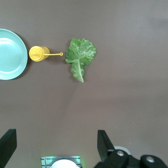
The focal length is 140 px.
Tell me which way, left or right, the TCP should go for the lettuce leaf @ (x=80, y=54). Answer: Right
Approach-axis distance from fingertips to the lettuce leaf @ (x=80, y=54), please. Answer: 0.399 metres
